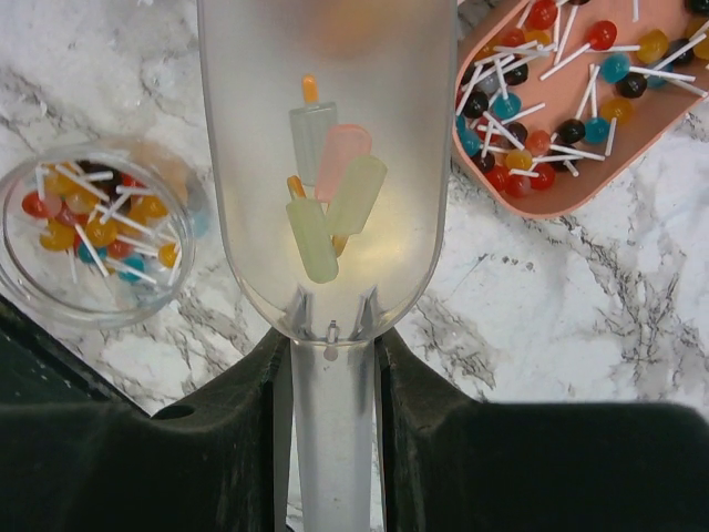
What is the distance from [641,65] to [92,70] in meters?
0.287

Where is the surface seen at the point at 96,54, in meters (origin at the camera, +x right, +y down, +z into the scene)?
(-0.129, -0.105, 0.211)

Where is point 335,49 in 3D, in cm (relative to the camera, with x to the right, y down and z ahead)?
(-0.5, -4.9, 9.6)

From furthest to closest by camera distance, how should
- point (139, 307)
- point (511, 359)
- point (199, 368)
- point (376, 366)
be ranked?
point (511, 359) → point (199, 368) → point (139, 307) → point (376, 366)

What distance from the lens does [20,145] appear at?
22.3 centimetres

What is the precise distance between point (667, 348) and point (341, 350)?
1.094 ft

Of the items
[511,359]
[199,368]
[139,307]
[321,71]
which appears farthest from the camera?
[511,359]

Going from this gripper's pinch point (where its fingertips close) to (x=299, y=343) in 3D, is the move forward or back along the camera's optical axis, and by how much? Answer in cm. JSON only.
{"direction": "back", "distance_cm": 3.2}

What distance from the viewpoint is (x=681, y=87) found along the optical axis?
0.224 meters

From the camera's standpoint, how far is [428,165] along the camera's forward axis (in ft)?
0.358

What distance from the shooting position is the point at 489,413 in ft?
0.106

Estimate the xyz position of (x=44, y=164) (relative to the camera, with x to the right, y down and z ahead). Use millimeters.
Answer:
(-140, -47, 192)

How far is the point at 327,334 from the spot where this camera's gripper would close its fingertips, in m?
0.028

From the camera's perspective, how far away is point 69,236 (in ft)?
0.723

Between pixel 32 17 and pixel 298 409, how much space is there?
0.737ft

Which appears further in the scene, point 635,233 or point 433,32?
point 635,233

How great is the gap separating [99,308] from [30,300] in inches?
1.49

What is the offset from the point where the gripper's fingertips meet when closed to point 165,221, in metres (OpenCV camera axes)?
(-0.099, -0.046, 0.087)

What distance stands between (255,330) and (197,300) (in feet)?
0.135

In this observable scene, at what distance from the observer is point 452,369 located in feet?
1.048

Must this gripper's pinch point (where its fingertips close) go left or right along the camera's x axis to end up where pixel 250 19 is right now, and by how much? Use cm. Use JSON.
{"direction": "left", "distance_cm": 1.8}

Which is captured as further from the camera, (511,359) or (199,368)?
(511,359)

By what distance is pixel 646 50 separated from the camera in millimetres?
229

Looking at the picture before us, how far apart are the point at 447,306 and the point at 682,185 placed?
174 millimetres

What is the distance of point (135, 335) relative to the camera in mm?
275

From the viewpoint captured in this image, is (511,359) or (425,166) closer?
(425,166)

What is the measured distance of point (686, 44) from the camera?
8.67 inches
